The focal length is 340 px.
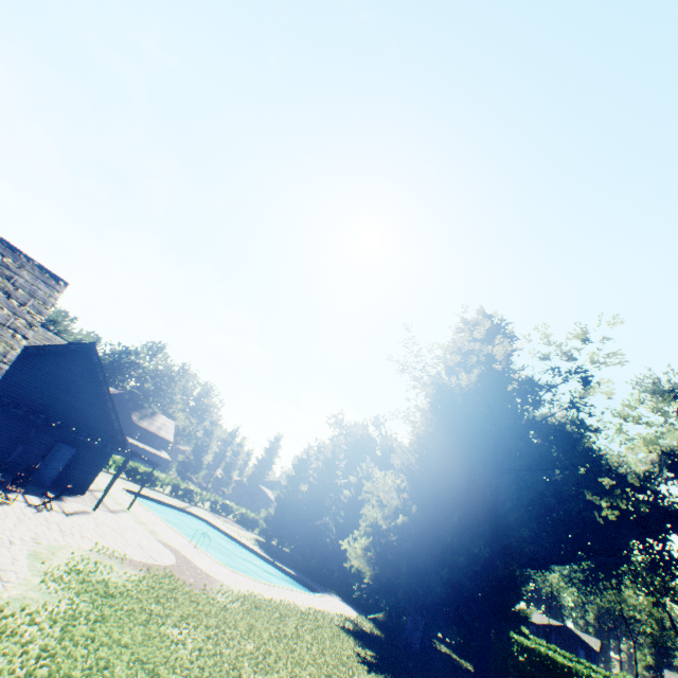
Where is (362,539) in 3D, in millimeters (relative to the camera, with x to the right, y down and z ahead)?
(1578, 13287, 22438)

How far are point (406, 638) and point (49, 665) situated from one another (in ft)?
65.5

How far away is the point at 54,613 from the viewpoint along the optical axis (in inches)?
307

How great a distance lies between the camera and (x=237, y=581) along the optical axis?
17562 mm

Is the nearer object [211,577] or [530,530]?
[211,577]

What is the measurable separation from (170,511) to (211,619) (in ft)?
93.9

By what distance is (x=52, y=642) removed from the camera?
265 inches

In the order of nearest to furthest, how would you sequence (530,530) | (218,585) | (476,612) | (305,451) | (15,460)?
(218,585) < (15,460) < (476,612) < (530,530) < (305,451)

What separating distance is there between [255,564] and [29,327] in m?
31.8

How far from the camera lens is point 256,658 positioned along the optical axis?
395 inches

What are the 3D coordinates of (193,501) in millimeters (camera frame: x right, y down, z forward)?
(-19336, 21586, 45000)

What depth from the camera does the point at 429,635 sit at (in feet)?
73.7

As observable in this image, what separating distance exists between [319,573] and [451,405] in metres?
22.9

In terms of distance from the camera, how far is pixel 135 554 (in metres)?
14.4

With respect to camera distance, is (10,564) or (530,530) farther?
(530,530)

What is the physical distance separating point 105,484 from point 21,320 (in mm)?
30523

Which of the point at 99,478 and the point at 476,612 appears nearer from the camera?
the point at 476,612

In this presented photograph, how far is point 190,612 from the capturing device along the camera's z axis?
11.1 m

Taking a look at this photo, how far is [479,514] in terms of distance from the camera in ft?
67.8

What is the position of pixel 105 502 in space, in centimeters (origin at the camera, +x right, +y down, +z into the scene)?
(-1488, 1043, 2159)

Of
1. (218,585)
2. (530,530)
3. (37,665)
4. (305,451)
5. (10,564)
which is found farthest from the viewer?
(305,451)

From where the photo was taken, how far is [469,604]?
1844 cm

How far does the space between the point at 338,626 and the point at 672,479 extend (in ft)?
114
